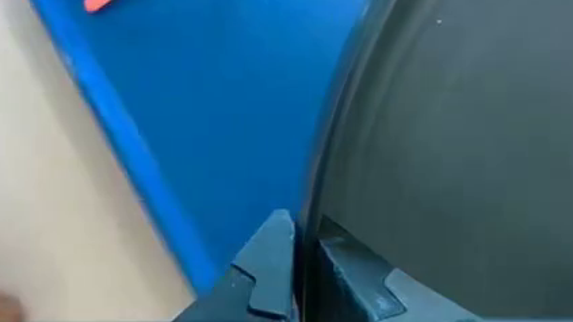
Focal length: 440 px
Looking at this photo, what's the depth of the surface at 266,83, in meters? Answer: 0.388 m
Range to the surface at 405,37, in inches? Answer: 4.4 in
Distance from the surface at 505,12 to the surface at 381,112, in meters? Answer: 0.042 m
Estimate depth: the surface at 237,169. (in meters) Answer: 0.366 m
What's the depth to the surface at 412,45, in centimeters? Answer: 11.3 cm
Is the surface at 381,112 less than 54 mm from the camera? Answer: no
